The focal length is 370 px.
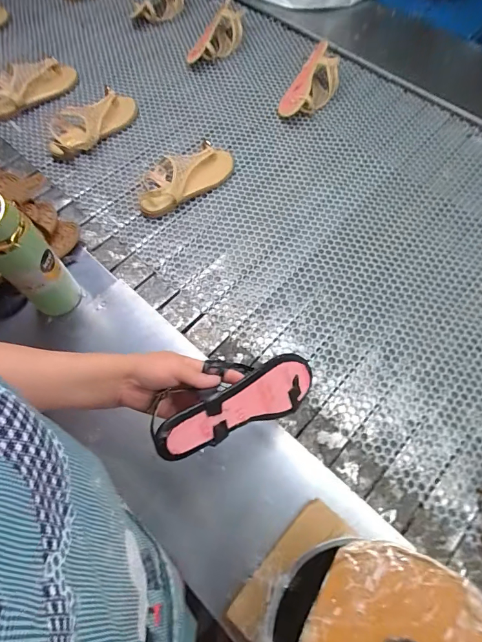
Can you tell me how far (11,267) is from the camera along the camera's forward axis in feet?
1.724

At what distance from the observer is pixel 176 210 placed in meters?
0.753

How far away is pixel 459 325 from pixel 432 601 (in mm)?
432

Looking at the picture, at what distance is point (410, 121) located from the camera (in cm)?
85.9

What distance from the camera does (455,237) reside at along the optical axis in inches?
28.98

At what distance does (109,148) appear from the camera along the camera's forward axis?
830mm

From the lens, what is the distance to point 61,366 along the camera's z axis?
1.343 feet

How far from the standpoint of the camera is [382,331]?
0.652 metres

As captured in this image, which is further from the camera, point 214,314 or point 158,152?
point 158,152

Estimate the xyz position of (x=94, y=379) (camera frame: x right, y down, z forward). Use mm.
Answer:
(-162, 64, 406)

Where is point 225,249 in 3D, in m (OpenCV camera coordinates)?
(-0.031, -0.140, 0.721)

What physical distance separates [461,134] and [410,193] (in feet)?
0.764

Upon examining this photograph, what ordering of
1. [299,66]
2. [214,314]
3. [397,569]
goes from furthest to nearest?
[299,66]
[214,314]
[397,569]

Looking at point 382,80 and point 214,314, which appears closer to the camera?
point 214,314

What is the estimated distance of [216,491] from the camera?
0.567 m

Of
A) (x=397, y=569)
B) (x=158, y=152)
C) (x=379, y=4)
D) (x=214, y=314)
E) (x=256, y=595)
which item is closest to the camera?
(x=397, y=569)

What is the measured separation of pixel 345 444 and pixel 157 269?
1.493ft

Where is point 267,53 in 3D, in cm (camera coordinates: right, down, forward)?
(6.8, -69.8, 96.0)

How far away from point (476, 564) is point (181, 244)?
0.696 m

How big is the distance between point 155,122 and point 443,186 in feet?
2.196

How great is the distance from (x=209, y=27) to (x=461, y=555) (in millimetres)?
1241

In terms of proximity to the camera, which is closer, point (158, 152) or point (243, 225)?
point (243, 225)

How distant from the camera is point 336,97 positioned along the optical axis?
88.7 centimetres
